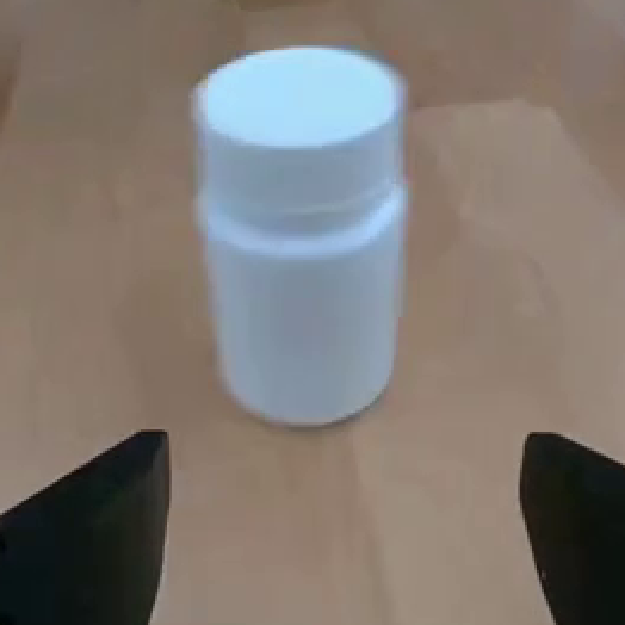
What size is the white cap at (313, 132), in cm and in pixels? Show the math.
True span ≈ 3.4 cm
Edge pixels: (199, 132), (399, 132)
Span in the image = 399 - 199 = 200 px
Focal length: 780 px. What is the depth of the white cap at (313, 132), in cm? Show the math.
Distance = focal length * true span / span in the image = 780 * 3.4 / 200 = 13.3 cm
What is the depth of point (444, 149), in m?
0.246
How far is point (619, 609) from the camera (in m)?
0.080
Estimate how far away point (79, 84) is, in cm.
29.2
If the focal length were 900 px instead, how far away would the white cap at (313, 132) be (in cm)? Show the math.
Distance = focal length * true span / span in the image = 900 * 3.4 / 200 = 15.3 cm
